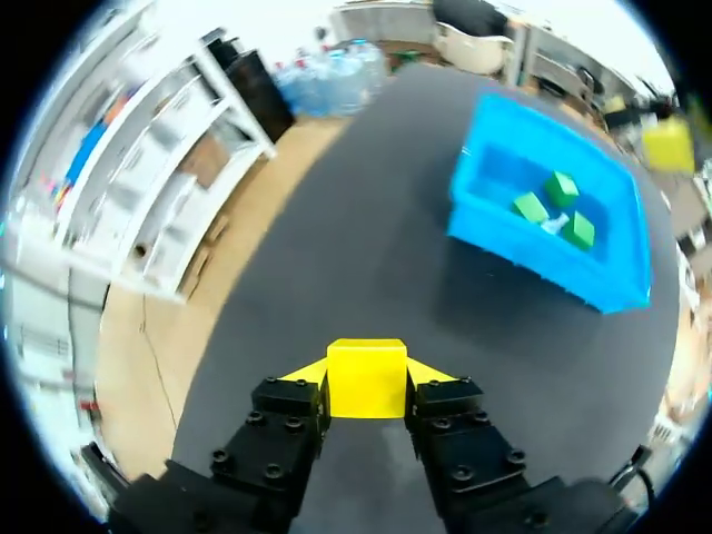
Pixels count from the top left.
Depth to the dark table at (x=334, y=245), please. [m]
~0.240 m
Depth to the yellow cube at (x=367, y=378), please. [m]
~0.094 m
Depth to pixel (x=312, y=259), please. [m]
~0.239 m
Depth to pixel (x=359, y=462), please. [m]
~0.173 m
